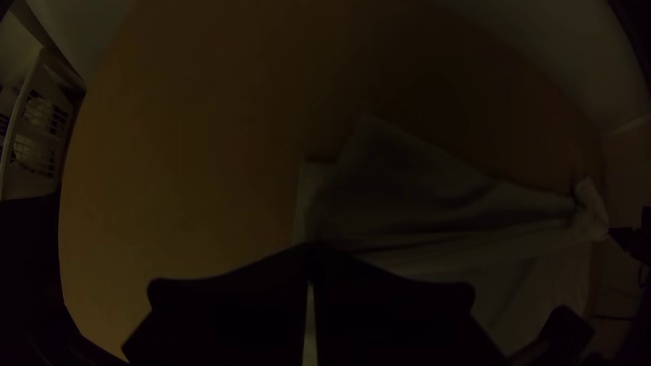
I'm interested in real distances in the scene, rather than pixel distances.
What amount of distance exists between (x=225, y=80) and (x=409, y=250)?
202mm

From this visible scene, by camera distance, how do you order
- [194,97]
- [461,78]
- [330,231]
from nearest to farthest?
[330,231], [194,97], [461,78]

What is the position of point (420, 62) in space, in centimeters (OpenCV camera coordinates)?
(11.4, -12.8, 20.0)

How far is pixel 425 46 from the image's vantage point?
20.7 cm

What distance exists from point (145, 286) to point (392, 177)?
21.5 cm

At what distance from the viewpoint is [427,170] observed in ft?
0.508

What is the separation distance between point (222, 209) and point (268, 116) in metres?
0.080

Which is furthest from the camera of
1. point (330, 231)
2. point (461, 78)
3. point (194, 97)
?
point (461, 78)

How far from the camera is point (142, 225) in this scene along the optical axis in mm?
156

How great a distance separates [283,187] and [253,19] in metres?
0.185

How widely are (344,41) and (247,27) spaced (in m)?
0.100

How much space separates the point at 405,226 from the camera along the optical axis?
0.150 meters

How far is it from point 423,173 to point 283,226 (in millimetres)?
107

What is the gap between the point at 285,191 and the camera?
16.9 cm

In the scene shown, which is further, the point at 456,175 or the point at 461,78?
the point at 461,78

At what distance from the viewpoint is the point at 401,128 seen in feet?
0.600

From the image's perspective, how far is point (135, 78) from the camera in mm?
178

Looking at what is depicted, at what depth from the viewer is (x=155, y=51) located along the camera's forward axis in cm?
18.5

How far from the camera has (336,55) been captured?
0.634 ft

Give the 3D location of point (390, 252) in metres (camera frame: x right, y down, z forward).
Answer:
(0.055, 0.046, 0.150)

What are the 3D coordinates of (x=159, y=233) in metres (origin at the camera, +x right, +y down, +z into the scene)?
(-0.120, 0.038, 0.156)

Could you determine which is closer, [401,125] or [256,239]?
[256,239]
